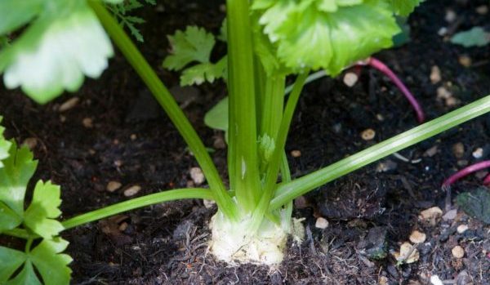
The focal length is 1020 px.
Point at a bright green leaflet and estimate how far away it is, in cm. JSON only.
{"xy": [194, 54], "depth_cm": 65.3}
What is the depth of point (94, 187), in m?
0.648
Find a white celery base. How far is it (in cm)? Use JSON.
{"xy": [247, 244], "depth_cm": 58.7}
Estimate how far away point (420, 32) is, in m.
0.739
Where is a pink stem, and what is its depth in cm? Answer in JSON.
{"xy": [398, 84], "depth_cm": 69.3}
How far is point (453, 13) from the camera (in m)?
0.754
